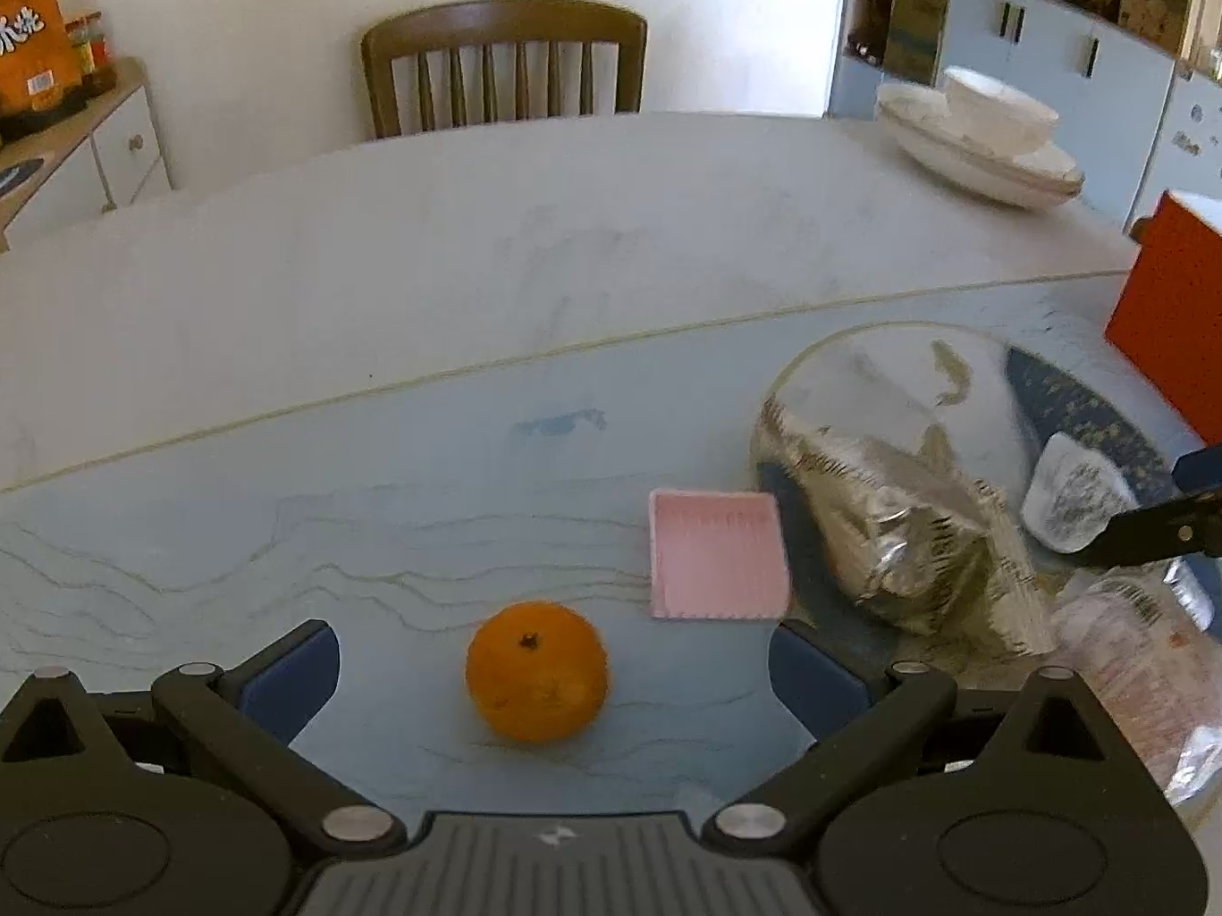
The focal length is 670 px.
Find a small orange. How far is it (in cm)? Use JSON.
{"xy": [537, 673], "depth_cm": 16.4}
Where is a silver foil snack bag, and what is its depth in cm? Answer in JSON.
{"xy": [905, 540], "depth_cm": 16.6}
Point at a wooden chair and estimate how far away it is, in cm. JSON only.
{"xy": [503, 21], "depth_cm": 87.4}
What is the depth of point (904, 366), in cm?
28.0
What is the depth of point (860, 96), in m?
2.457
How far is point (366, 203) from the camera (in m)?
0.393
